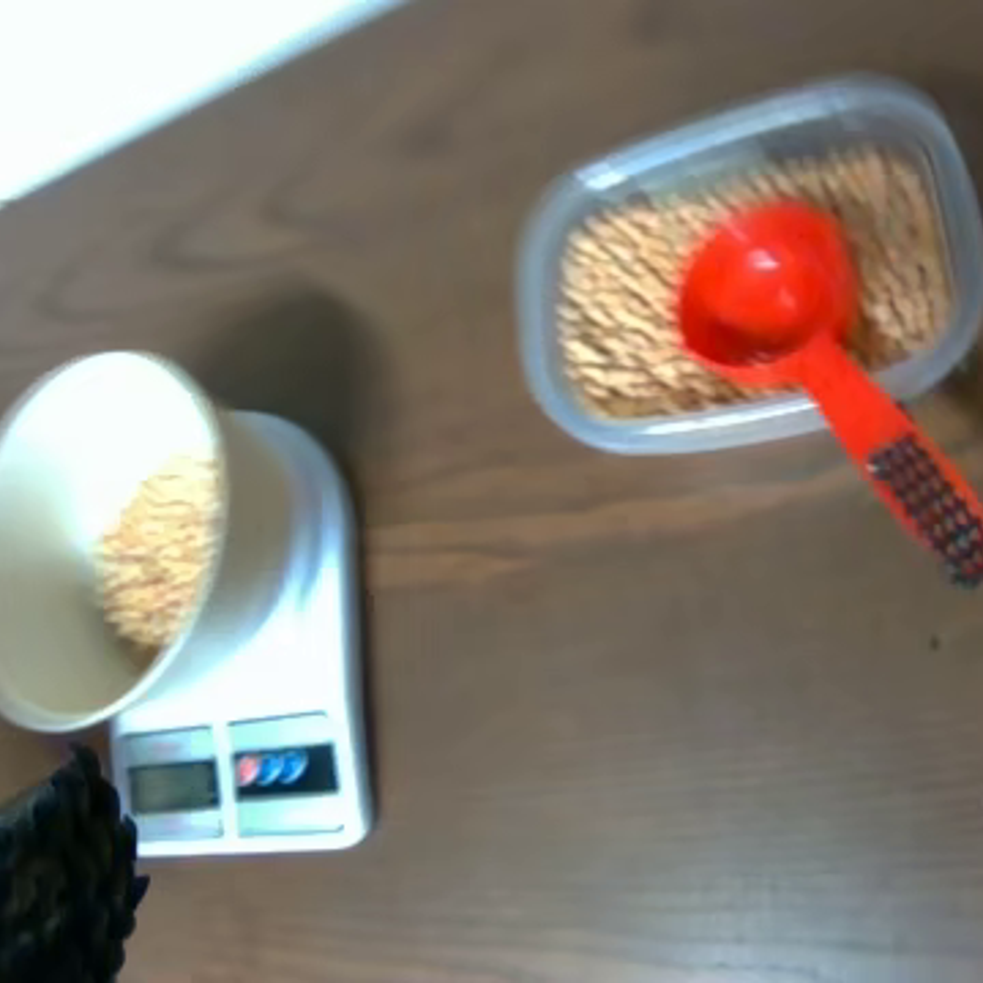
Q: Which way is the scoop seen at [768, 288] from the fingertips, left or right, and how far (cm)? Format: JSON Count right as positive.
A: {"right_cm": 8.4}
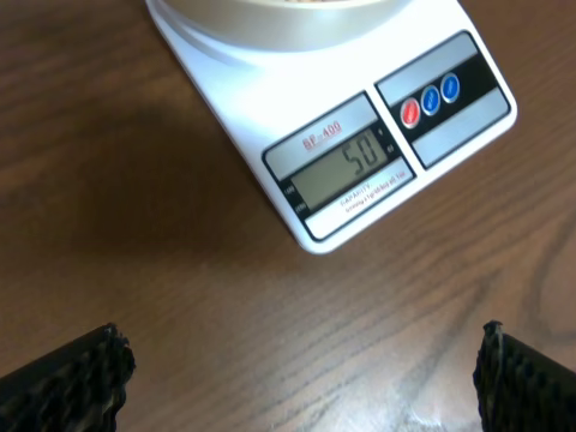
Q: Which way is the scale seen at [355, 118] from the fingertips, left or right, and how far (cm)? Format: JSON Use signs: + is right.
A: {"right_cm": 2.7}
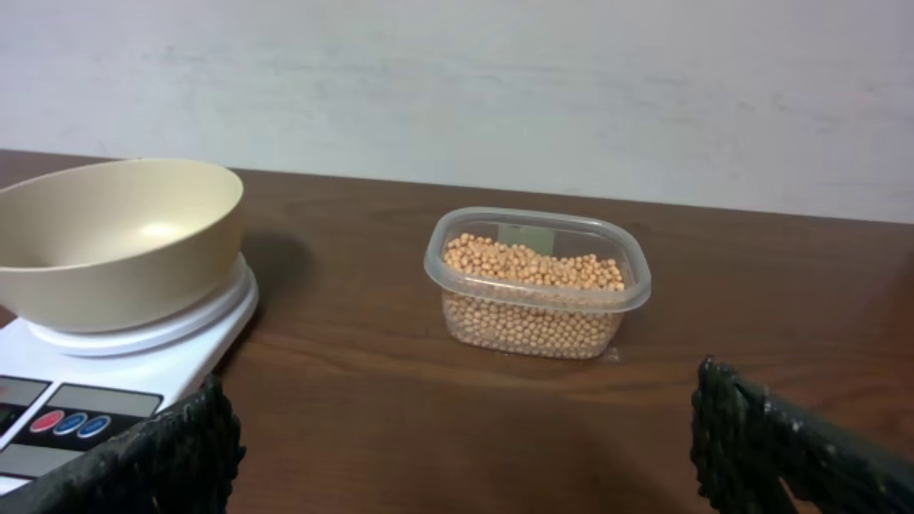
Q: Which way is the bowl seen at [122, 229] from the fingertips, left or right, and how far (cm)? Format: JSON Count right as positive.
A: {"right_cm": -27.0}
